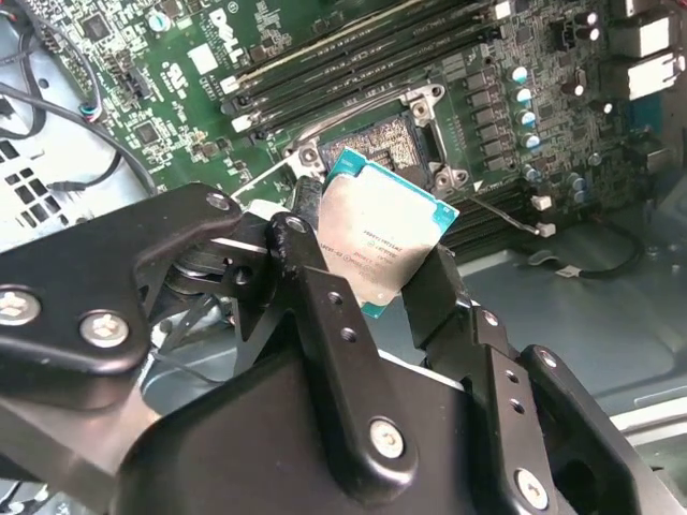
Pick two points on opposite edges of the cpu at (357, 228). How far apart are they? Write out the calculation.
Real span: about 3.9 cm
Edges: (320, 206), (418, 265)
Span in the image = sqrt((418 - 320)^2 + (265 - 206)^2) = 114 px
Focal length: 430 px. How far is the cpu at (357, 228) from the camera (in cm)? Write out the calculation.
Distance from the camera = focal length * real span / span in the image = 430 * 3.9 / 114 = 14.7 cm
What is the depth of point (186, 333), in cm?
34.2
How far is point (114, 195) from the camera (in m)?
0.29
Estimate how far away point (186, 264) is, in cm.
10.2
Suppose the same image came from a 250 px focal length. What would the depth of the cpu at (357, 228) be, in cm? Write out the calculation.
Distance from the camera = focal length * real span / span in the image = 250 * 3.9 / 114 = 8.6 cm
